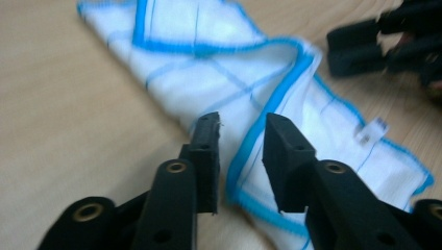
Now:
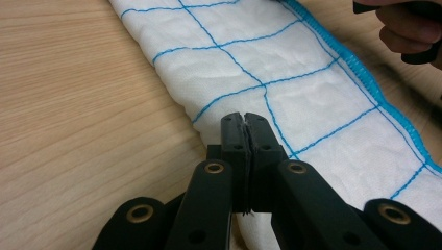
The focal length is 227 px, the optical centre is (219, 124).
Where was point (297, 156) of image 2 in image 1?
hidden
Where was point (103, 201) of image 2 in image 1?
hidden
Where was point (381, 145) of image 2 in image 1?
[349, 137]
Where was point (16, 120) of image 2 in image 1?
[19, 166]
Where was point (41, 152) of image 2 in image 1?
[47, 192]
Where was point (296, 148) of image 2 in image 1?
hidden
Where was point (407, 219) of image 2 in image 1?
on the gripper
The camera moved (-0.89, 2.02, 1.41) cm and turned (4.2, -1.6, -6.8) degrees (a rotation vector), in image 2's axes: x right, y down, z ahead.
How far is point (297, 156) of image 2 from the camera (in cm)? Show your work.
Match in image 1: hidden, so can't triangulate
Estimated depth: about 12.0 cm
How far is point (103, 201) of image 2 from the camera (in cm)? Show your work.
Match in image 1: hidden, so can't triangulate
Estimated depth: about 9.6 cm
